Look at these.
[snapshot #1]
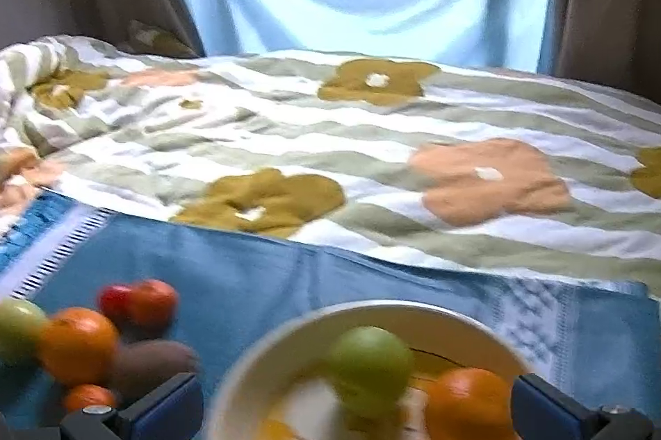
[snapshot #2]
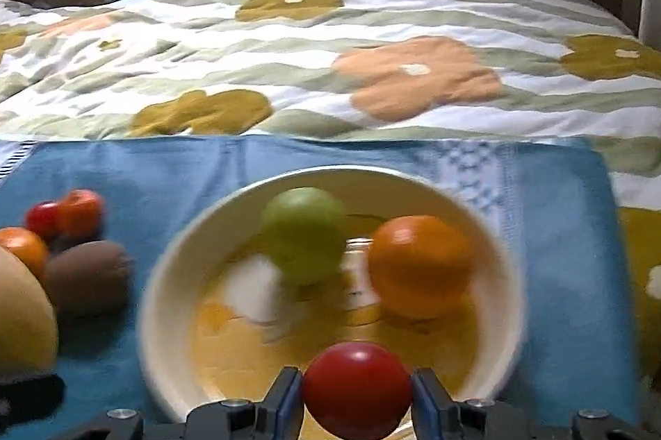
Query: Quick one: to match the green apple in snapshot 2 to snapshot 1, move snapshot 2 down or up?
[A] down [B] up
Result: A
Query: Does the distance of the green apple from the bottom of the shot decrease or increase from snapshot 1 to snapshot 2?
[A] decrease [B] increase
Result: B
